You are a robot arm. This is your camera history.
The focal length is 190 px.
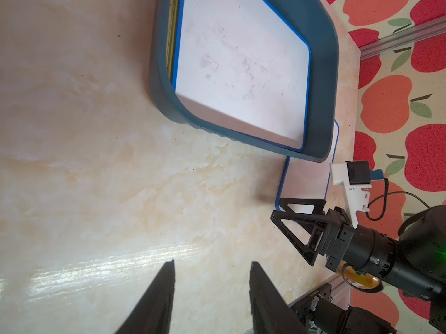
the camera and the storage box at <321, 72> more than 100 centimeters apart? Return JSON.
{"value": false}
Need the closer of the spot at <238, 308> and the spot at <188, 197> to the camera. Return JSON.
{"value": "spot at <188, 197>"}
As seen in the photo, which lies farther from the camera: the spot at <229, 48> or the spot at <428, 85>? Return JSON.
{"value": "spot at <428, 85>"}
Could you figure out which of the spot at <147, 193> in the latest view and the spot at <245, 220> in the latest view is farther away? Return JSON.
{"value": "spot at <245, 220> in the latest view"}
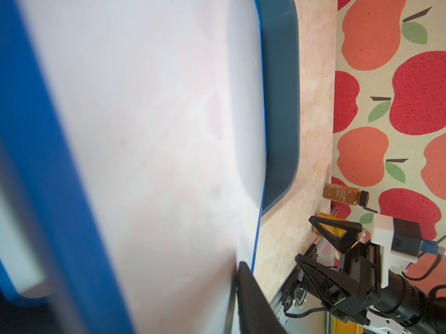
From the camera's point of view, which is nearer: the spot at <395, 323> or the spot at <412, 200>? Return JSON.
{"value": "spot at <395, 323>"}
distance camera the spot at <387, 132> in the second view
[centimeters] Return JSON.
{"value_cm": 56.6}
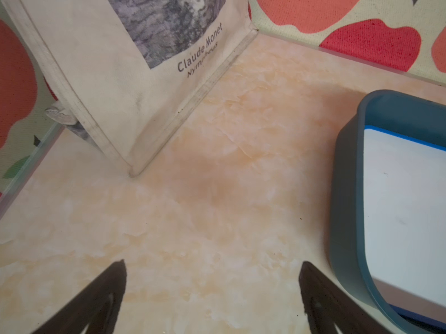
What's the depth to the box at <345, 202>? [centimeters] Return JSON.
{"value_cm": 21.3}
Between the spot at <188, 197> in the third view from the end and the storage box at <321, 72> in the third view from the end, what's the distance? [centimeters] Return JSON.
{"value_cm": 35.9}
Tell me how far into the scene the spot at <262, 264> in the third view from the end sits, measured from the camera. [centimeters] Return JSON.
{"value_cm": 35.5}
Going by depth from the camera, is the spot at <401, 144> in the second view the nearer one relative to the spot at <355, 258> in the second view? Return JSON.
{"value": false}
